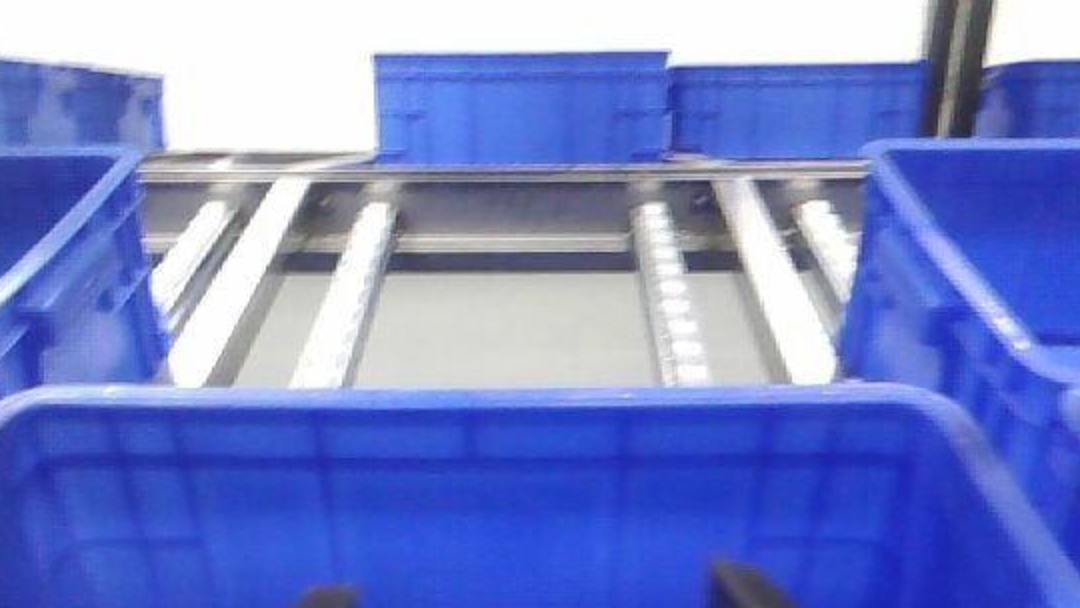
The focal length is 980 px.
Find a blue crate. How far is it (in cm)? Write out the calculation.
Pixel: (505, 107)
Endpoints: (379, 110), (665, 107)
Apparent span = √((665 - 379)² + (110 - 107)²) = 286 px
Actual span ≈ 37.4 cm
Distance = focal length × actual span / apparent span = 980 × 37.4 / 286 = 128.2 cm
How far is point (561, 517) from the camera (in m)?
0.456
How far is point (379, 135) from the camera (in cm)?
129.7
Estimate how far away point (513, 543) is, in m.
0.465
